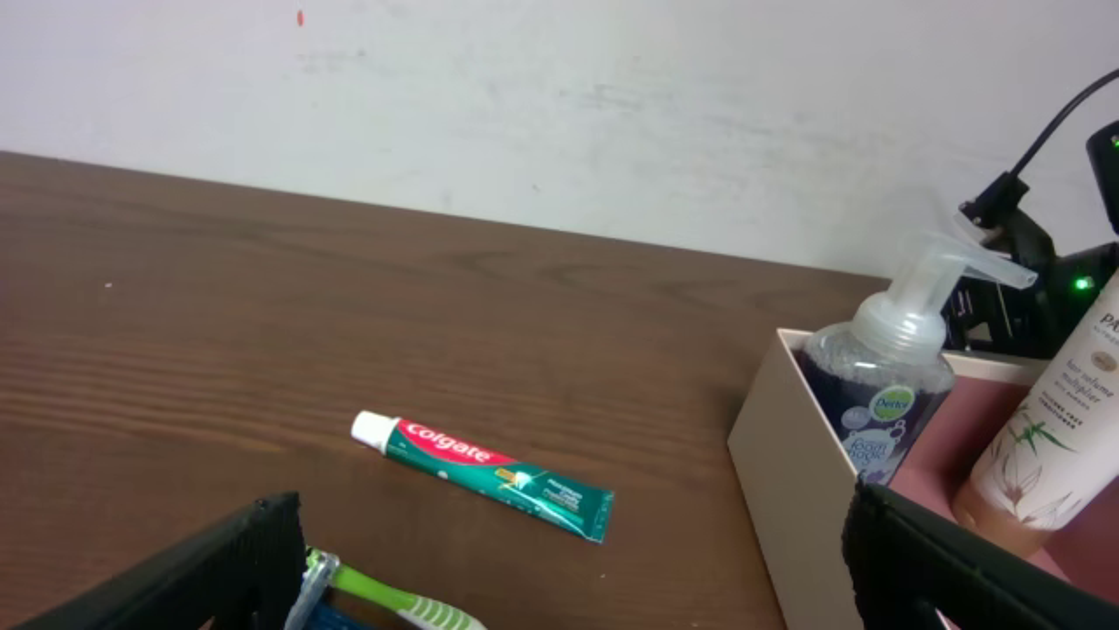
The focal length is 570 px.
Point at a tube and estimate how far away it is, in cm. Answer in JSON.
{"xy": [569, 504], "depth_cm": 29.6}
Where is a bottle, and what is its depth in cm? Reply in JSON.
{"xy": [876, 370], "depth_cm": 28.4}
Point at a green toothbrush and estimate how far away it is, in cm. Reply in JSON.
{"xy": [347, 583], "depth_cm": 24.2}
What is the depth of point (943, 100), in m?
0.558
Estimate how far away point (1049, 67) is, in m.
0.544
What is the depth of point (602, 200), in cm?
59.9
